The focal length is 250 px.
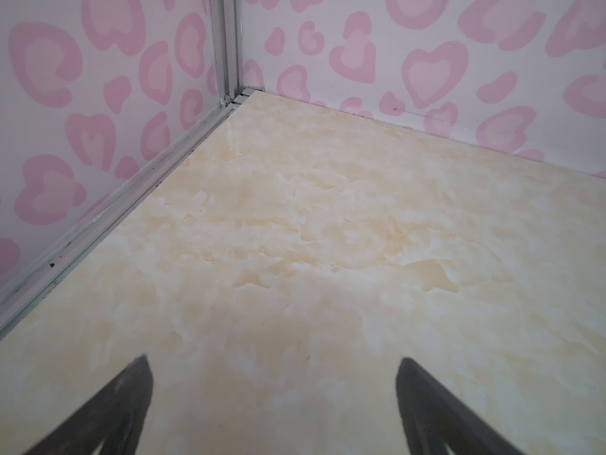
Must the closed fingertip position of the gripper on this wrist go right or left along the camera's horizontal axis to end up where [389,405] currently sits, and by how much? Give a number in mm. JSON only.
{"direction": "right", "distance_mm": 65}

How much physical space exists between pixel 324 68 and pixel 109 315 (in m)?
0.395

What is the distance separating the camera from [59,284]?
0.555 ft

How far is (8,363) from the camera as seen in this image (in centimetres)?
13.5

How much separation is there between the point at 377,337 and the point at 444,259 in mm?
100

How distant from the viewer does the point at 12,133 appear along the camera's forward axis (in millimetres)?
177

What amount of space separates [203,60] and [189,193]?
0.242m

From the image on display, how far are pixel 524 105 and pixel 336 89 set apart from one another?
237 mm

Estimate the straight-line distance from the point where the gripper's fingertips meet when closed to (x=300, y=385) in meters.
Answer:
0.079

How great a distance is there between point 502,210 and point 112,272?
374 mm

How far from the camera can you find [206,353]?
0.525ft

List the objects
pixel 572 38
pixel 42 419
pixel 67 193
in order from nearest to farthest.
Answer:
1. pixel 42 419
2. pixel 67 193
3. pixel 572 38

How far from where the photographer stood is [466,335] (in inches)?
7.85

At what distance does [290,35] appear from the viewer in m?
0.368

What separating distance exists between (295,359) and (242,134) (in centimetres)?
25.5

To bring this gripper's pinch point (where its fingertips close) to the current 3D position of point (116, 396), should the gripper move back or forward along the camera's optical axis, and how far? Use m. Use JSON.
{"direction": "back", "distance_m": 0.026}

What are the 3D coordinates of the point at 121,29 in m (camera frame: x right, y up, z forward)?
(-0.185, 0.189, 0.236)

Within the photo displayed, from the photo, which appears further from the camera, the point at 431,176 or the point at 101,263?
the point at 431,176

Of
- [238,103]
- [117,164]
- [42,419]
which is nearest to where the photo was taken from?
[42,419]

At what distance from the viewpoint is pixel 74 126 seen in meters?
0.220

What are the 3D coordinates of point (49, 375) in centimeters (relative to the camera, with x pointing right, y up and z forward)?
(-15.5, -8.5, 13.7)

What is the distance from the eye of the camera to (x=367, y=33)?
34.8cm

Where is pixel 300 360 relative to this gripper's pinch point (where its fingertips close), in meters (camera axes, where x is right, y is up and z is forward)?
(0.010, -0.031, 0.075)

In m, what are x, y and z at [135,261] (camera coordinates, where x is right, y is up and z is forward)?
(-0.136, -0.026, 0.190)

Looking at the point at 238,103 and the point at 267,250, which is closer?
the point at 267,250

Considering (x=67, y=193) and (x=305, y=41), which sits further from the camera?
(x=305, y=41)

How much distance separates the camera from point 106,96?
0.242 m
